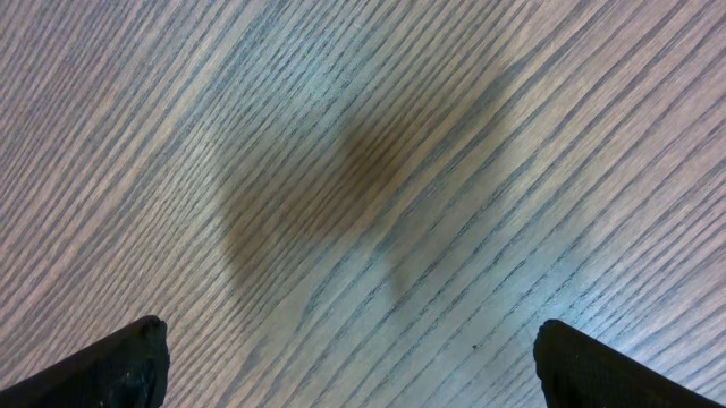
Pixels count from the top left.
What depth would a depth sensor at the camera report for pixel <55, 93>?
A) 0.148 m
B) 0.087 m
A) 0.148 m
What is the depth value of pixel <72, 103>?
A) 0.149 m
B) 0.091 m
A) 0.149 m
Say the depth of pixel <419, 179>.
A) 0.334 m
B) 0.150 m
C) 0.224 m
B) 0.150 m
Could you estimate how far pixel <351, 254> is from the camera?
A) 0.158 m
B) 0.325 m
A) 0.158 m
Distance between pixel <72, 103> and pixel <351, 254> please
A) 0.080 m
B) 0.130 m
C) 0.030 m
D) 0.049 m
B) 0.130 m
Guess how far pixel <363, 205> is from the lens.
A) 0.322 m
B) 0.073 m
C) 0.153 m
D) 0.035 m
C) 0.153 m
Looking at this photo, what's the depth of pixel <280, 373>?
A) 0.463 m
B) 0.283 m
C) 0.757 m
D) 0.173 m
D) 0.173 m
